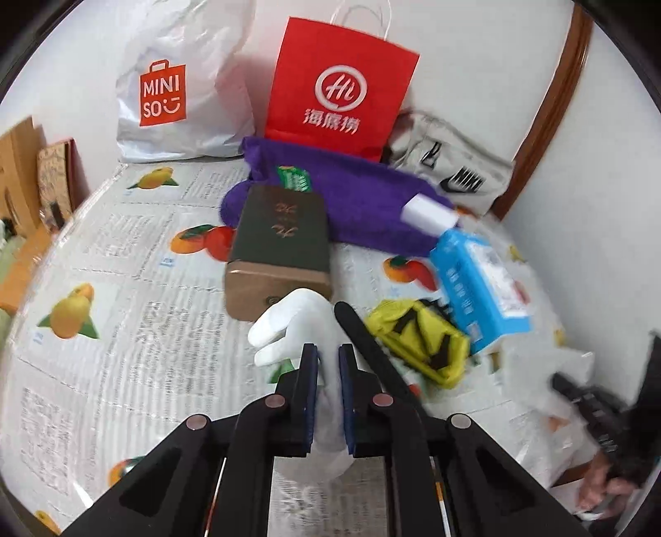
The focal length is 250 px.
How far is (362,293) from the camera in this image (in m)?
0.267

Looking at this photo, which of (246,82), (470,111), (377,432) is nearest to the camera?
(377,432)

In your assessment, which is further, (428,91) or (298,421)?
(428,91)

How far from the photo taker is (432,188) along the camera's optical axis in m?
0.437

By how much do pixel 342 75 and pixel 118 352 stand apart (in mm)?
473

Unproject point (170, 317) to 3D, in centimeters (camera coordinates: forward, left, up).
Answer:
(18.8, 13.4, -2.6)

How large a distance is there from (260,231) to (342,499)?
8.49 inches

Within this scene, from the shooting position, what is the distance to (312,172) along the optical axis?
0.400m

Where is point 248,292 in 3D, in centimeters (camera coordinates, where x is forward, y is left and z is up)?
(18.0, 5.7, -0.4)

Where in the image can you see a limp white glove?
(289,326)

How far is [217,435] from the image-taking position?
6.3 cm

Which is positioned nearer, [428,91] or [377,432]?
[377,432]

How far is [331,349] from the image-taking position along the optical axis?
0.388 ft

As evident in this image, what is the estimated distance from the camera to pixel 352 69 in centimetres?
30.0

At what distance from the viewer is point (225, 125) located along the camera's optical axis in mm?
315

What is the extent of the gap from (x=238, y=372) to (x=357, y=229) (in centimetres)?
20.3

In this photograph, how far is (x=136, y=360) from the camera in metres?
0.154

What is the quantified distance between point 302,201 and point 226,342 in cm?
14.6

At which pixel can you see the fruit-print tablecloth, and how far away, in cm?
(124,256), 20.5 cm
